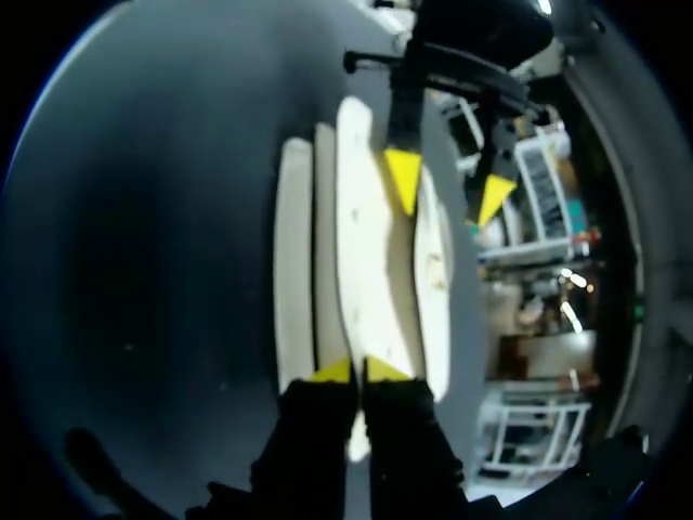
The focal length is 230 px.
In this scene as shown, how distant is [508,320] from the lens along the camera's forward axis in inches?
125.91

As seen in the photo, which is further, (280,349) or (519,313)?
(519,313)

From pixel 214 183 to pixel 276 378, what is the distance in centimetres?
11.7

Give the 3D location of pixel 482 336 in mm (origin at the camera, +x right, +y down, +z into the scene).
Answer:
(280, 149, 444)

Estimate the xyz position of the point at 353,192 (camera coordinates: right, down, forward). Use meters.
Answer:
(-0.002, -0.043, 0.122)

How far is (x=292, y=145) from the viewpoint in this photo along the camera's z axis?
143 millimetres

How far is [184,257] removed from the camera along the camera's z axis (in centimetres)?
9.0

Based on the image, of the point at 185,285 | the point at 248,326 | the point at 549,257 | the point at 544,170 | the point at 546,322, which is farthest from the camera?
the point at 546,322

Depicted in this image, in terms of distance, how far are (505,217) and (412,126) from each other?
2741mm

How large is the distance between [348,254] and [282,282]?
46mm

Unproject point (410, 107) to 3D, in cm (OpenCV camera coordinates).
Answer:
(3.5, -10.3, 11.8)

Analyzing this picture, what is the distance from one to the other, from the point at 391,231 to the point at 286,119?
0.118m

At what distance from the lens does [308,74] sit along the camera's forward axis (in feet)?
0.538

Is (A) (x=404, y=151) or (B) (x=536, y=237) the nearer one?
(A) (x=404, y=151)

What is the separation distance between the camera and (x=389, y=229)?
0.151m

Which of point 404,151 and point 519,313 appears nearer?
point 404,151

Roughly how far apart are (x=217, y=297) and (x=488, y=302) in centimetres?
408.7

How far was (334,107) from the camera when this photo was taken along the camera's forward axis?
185 millimetres

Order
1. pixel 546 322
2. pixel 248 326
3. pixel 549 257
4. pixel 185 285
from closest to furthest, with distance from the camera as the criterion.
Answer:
1. pixel 185 285
2. pixel 248 326
3. pixel 549 257
4. pixel 546 322

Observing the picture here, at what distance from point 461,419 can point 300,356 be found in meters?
0.386

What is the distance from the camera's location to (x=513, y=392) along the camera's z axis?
7.666 ft

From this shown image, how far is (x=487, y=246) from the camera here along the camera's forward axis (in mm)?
2257

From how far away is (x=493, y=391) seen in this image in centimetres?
261.1
